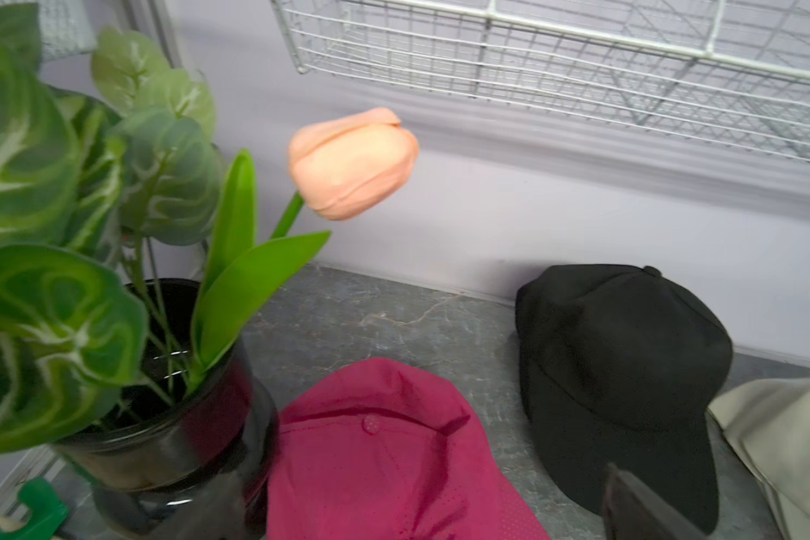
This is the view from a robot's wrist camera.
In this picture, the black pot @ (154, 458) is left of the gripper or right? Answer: Left.
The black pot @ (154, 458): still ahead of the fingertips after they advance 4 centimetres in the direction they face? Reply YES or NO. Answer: YES.
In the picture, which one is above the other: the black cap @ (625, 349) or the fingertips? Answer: The black cap @ (625, 349).
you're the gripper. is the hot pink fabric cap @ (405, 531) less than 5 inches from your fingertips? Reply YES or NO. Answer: NO.
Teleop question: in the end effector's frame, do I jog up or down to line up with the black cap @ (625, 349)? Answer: Down.
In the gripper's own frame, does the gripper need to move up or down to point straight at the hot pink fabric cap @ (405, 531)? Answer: Down.
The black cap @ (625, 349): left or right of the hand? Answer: Right.
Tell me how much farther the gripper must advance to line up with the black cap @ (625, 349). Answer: ~193 millimetres.
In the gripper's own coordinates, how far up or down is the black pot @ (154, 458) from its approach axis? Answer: 52 millimetres down.
